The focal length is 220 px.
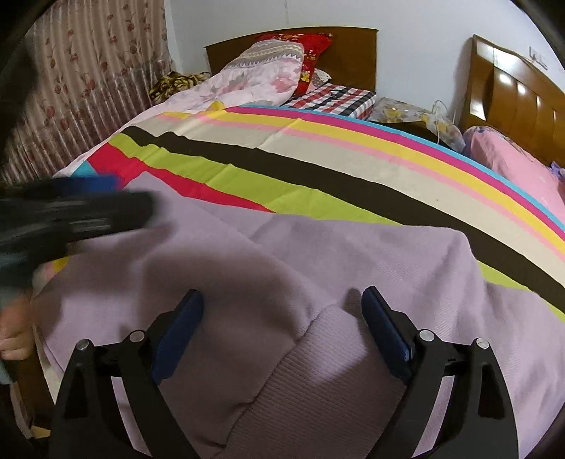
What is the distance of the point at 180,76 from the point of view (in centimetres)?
141.5

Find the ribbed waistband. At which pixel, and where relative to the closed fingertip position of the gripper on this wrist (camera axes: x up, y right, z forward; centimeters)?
[318, 371], offset (-2.1, 1.3, -5.2)

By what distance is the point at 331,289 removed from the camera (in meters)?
0.121

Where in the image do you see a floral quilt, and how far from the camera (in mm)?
(268, 67), 922 mm

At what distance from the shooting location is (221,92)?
1.075 m

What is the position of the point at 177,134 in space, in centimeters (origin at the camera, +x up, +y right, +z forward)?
(18.6, -19.8, 34.2)

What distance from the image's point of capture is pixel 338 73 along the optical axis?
3.801 feet

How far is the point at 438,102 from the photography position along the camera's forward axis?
36.80 inches

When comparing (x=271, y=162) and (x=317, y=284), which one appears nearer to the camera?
(x=317, y=284)

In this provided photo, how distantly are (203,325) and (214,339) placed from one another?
1.0 cm

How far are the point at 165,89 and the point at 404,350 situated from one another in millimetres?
2203

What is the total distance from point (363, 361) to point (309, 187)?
169mm

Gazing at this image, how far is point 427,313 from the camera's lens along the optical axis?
0.346ft

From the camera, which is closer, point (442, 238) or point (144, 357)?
point (144, 357)

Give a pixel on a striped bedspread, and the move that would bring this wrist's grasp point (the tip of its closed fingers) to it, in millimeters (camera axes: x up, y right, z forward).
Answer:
[318,159], offset (127, 41, 120)

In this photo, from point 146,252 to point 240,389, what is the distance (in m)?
0.102

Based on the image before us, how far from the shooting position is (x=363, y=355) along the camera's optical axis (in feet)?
0.266

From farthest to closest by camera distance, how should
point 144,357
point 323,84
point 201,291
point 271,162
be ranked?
point 323,84 > point 271,162 > point 201,291 > point 144,357

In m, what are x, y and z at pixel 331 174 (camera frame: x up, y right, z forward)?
(0.065, 0.051, 0.226)

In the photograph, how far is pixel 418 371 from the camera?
0.050 metres

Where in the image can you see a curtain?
(88, 71)
